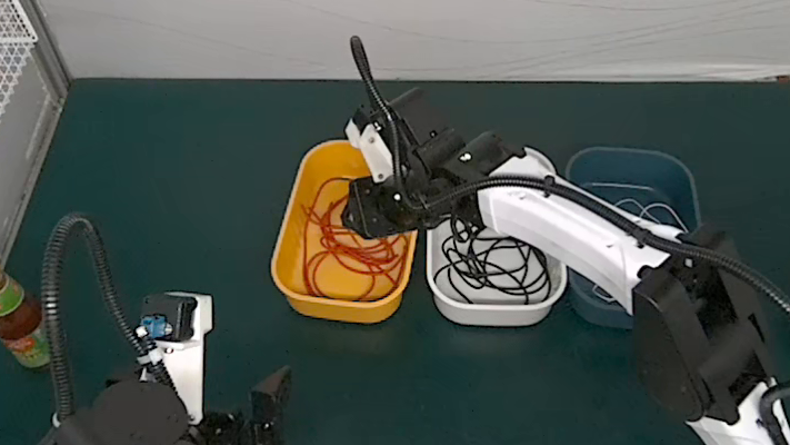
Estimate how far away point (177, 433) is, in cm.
49.4
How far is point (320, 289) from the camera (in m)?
1.002
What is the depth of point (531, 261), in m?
0.683
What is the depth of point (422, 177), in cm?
78.1
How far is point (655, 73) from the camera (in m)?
1.272
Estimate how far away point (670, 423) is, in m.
0.618
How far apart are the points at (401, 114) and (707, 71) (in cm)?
67.8
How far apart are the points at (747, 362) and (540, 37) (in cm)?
67.6
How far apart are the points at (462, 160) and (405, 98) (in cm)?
9.6
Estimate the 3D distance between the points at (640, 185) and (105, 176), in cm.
73.3
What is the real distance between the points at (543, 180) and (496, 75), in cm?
60.7
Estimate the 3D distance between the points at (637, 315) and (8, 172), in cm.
92.2
